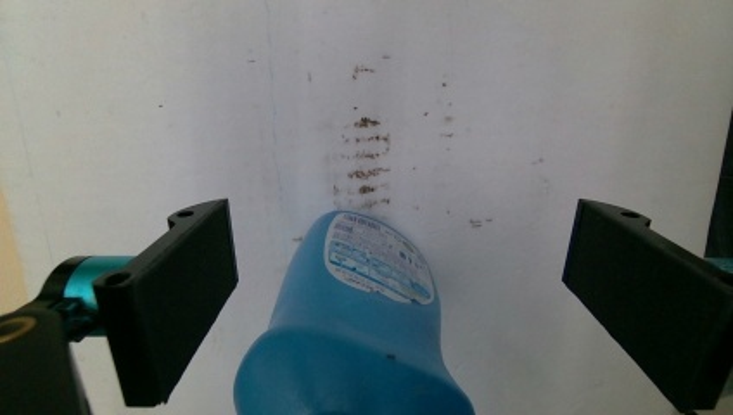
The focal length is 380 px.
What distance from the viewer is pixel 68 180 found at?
0.265m

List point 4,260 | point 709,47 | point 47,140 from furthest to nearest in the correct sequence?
point 4,260 → point 47,140 → point 709,47

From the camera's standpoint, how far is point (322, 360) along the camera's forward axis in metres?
0.112

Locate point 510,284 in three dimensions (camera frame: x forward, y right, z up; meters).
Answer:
(0.274, 0.105, -0.056)

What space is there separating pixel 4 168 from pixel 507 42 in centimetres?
35.5

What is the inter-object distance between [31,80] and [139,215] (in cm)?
11.1

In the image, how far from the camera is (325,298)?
0.447 feet

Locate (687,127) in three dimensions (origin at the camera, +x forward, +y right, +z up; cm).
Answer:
(24.5, 21.1, 5.3)

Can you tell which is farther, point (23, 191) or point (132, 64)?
point (23, 191)

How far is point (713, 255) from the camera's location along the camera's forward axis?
0.265 m

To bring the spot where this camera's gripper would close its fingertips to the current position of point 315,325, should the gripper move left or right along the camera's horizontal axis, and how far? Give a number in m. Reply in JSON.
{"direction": "left", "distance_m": 0.026}

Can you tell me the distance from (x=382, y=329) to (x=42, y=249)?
291 mm

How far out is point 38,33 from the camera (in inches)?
9.57

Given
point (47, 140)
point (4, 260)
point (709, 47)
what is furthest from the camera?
point (4, 260)

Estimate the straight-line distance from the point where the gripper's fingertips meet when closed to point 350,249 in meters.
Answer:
0.079

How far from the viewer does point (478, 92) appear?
0.245m

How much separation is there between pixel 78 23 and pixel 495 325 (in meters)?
0.354

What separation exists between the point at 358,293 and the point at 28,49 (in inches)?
10.91

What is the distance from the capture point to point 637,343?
8.1cm

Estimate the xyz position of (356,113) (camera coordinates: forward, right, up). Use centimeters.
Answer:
(25.0, -0.7, 6.3)

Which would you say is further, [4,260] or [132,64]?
[4,260]

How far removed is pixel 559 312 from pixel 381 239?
0.157 meters

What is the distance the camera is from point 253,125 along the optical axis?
0.832ft

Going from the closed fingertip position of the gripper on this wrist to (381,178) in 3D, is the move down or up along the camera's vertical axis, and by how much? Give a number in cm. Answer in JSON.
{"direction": "up", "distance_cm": 2.7}

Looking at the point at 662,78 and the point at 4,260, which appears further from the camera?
the point at 4,260

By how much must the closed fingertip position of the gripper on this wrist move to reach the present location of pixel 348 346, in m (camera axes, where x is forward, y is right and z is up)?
(-0.001, -0.015, -0.034)

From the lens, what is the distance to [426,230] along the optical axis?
0.267m
